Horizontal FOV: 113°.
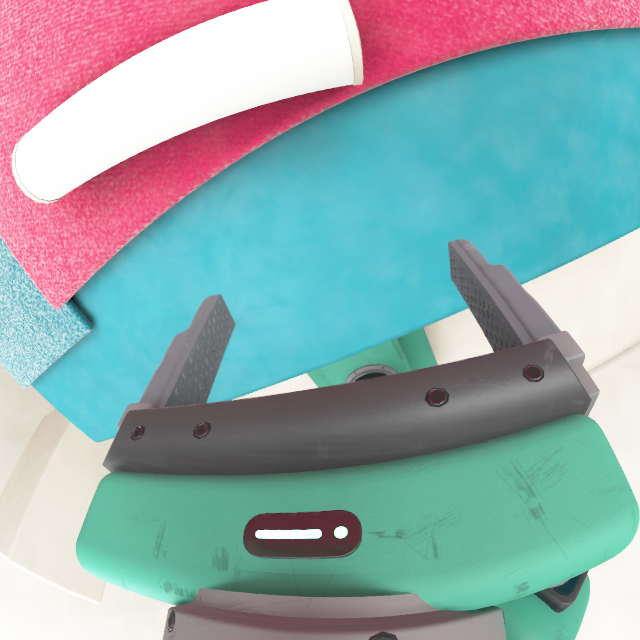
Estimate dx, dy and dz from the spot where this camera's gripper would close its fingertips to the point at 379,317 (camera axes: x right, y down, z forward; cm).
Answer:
(5.6, 1.4, 18.8)

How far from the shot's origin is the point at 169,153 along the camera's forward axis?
0.730 feet

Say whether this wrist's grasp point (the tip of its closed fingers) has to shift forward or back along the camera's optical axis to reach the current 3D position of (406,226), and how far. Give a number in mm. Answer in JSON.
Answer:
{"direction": "forward", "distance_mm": 129}

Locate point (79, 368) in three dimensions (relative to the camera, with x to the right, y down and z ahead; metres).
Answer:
(-0.378, 0.076, 0.407)

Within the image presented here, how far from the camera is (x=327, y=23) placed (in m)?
0.12

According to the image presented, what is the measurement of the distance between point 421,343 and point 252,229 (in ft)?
3.11

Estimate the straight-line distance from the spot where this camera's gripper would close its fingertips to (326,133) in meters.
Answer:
0.16

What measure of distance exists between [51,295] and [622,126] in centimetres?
68.7

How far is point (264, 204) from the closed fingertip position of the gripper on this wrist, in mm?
158

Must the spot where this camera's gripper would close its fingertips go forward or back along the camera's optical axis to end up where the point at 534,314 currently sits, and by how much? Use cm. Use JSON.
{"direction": "back", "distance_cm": 6.9}

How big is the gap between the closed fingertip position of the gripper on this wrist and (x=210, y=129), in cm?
17.3

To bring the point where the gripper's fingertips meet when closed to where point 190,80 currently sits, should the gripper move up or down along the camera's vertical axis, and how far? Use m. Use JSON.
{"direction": "up", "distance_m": 0.118}

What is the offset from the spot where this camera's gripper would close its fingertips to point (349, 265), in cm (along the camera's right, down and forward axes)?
(2.1, -3.5, 15.4)

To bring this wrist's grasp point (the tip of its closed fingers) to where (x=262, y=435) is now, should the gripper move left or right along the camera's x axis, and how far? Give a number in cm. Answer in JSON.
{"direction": "left", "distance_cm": 1.8}

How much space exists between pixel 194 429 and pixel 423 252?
0.28 meters

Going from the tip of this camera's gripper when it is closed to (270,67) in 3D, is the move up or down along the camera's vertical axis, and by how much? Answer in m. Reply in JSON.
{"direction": "up", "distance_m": 0.121}

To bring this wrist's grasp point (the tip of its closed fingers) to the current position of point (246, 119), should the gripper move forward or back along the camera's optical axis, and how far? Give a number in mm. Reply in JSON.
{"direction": "forward", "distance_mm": 58}

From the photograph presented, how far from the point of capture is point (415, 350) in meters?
1.14

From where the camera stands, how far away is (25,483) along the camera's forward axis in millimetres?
690

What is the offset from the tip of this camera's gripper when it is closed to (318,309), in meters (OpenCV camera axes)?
(-0.008, 0.006, 0.184)
